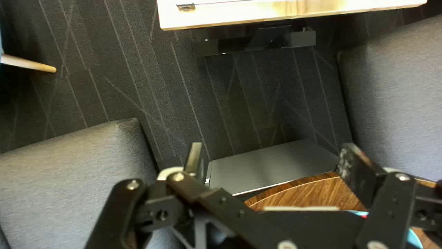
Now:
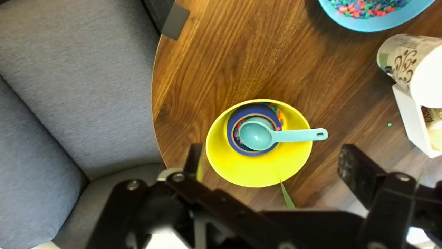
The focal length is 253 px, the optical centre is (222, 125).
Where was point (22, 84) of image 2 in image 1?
[12, 225]
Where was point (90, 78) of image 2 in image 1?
[83, 225]
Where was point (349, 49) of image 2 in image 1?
out of view
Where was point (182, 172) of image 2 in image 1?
on the gripper
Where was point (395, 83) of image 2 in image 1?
out of view
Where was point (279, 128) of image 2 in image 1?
out of view
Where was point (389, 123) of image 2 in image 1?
out of view
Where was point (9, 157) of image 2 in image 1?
out of view
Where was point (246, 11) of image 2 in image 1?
out of view
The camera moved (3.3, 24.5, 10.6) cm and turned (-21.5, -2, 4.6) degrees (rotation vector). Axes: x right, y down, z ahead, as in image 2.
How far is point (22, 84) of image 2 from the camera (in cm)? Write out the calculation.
Same point in image 1: (12, 225)
Lens distortion: small
With the camera's turn undone = (12, 225) rotated by (21.5, 2, -4.6) degrees = (46, 138)
Parallax in y = 138 - 84 = 54 px
Pixels from centre = 138 - 125 = 13 px
Depth = (focal length × move down - pixels from centre × move ahead) / parallax = (253 × 24.5 - 13 × 10.6) / 54 = (6198.5 - 137.8) / 54 = 6060.7 / 54 = 112.2 cm
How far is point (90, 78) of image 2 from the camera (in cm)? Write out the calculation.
Same point in image 1: (83, 225)
Lens distortion: small
With the camera's turn undone = (83, 225) rotated by (21.5, 2, -4.6) degrees = (108, 134)
Parallax in y = 134 - 78 = 56 px
Pixels from centre = 134 - 125 = 9 px
Depth = (focal length × move down - pixels from centre × move ahead) / parallax = (253 × 24.5 - 9 × 10.6) / 56 = (6198.5 - 95.4) / 56 = 6103.1 / 56 = 109.0 cm
